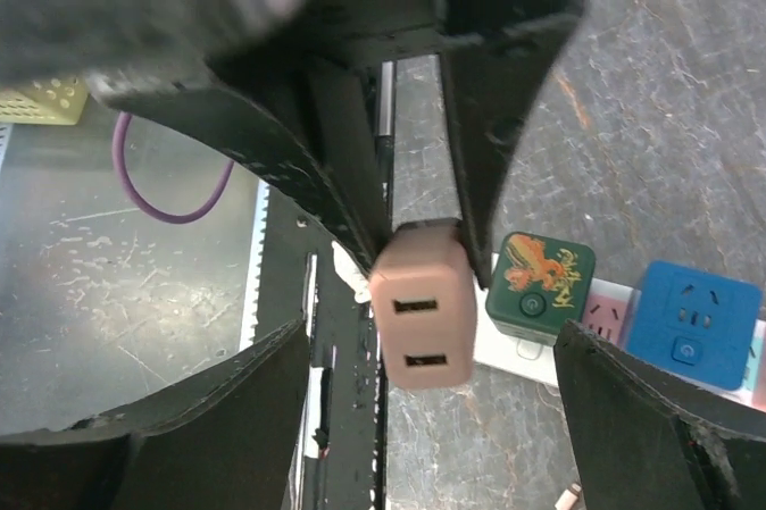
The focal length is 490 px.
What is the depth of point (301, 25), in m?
0.094
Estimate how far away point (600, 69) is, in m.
0.415
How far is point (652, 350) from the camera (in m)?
0.262
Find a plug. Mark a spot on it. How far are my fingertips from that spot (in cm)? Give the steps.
Where the fingertips would meet: at (432, 329), depth: about 15.0 cm
Plug: at (421, 277), depth: about 13.2 cm
Forward = object depth - fingertip depth = 13.2 - 15.0 = -1.8 cm
Right of the fingertips: about -0.3 cm
Down from the fingertips: about -1.6 cm
Straight-line distance = sqrt(forward^2 + right^2 + down^2) = sqrt((-1.8)^2 + (-0.3)^2 + (-1.6)^2) = 2.4 cm
